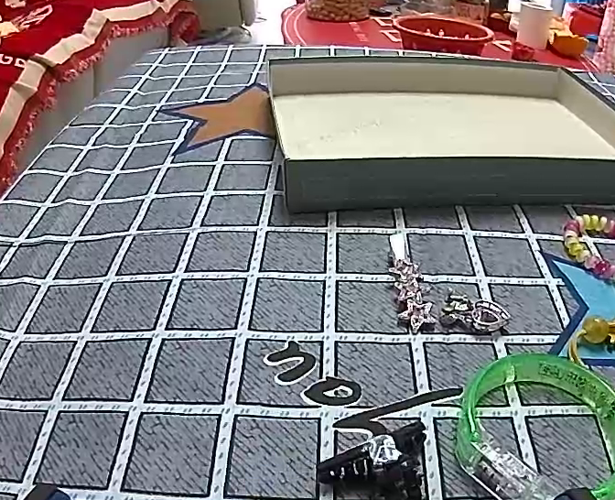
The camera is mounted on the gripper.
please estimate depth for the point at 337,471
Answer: 7.4 in.
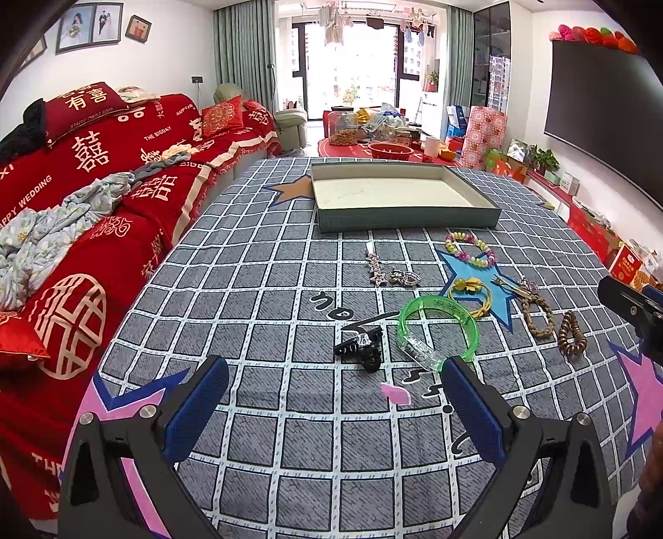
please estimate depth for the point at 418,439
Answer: 5.7 in.
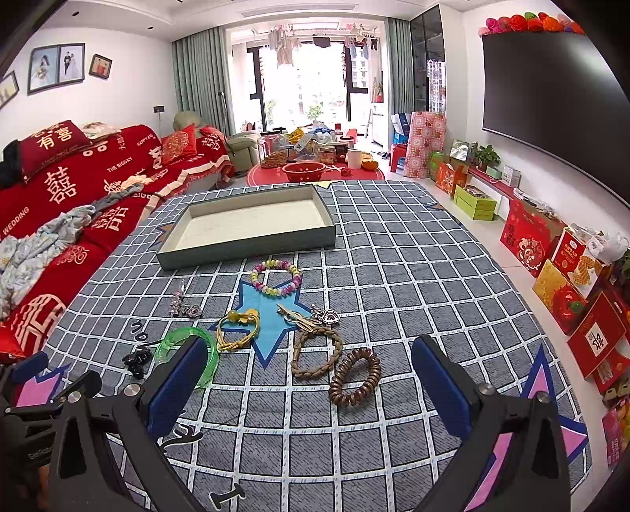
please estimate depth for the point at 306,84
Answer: 144.6 in.
